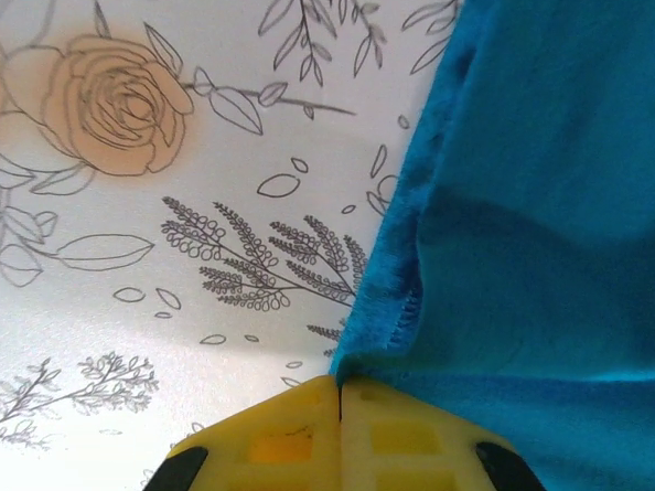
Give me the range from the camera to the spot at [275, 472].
5.9cm
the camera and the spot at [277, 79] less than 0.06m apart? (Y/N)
N
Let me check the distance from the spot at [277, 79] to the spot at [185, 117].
1.9cm
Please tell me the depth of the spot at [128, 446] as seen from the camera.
11.2cm
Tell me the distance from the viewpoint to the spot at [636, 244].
9.5cm
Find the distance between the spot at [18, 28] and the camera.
7.8cm
